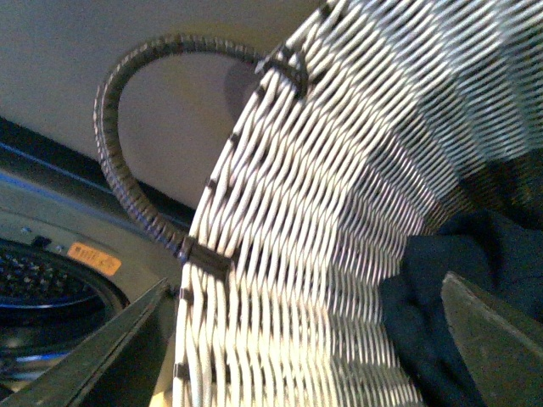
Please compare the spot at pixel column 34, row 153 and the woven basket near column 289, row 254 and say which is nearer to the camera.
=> Pretty sure it's the woven basket near column 289, row 254.
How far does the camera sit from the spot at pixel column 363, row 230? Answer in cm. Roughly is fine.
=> 29 centimeters, roughly.
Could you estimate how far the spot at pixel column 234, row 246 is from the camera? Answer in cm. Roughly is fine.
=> Somewhere near 20 centimeters.
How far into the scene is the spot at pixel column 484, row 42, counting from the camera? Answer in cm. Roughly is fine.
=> It's about 24 centimeters away.
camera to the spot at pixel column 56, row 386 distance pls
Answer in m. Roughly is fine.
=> About 0.06 meters.
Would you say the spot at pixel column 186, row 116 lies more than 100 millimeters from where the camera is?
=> Yes.
